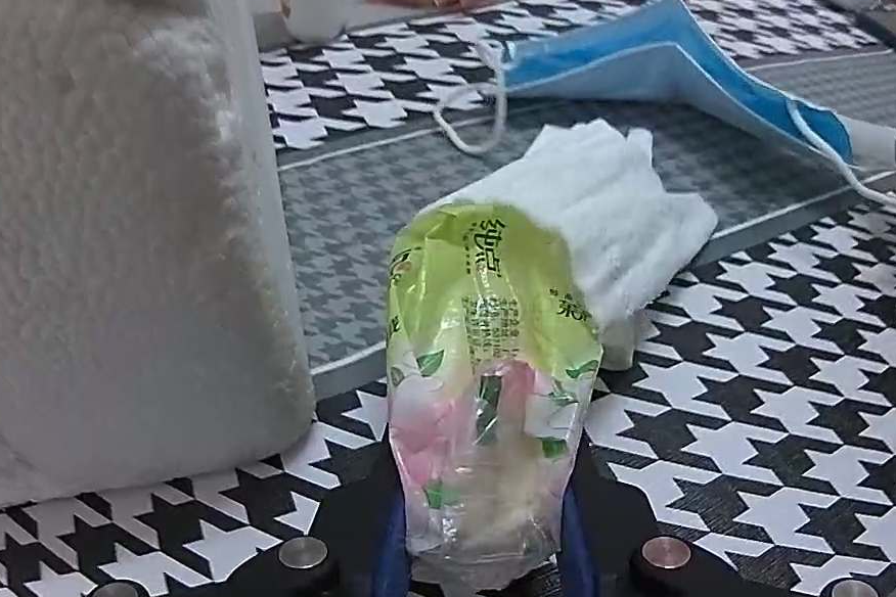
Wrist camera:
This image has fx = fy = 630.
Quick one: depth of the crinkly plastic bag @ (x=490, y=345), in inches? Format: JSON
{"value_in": 4.3}
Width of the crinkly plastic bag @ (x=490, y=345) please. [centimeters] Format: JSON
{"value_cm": 3.5}
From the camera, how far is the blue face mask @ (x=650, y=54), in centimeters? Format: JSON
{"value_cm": 24.4}
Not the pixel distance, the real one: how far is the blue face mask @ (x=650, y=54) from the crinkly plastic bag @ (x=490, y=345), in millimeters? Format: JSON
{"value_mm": 182}
